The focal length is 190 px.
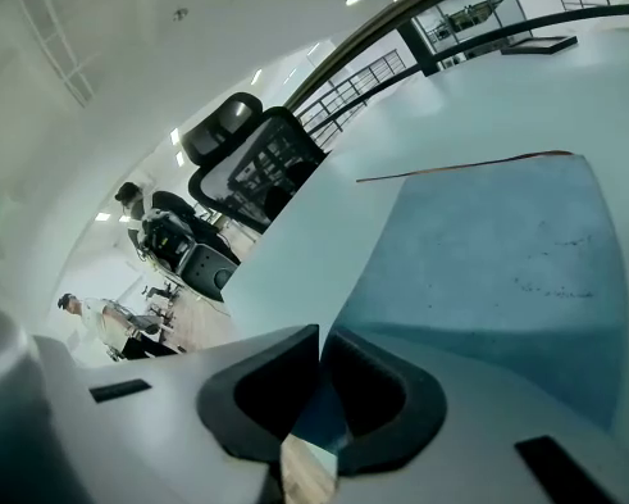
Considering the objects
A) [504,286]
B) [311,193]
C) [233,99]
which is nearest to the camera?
[504,286]

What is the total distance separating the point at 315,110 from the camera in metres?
3.591

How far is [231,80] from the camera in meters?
2.297

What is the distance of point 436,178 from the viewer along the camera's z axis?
153 millimetres

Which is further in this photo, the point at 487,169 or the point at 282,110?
the point at 282,110

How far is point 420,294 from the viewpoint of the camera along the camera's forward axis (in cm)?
10.7

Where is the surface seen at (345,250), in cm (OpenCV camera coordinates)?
(3.0, -0.1, 19.0)

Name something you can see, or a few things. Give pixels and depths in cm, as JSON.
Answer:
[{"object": "blue cover", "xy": [495, 257], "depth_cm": 8.2}]

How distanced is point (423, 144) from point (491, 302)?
8.55 inches

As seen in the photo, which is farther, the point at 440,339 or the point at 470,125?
the point at 470,125

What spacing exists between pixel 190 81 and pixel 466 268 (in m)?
3.501

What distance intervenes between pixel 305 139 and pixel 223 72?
3.010 meters

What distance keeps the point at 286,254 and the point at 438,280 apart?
8.35 inches

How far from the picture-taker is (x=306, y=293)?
19.3 centimetres

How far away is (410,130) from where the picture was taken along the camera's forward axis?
252mm

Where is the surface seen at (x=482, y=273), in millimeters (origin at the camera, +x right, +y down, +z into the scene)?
(90, 14, 84)

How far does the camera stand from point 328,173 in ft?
1.238

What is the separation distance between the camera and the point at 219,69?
2.067 m
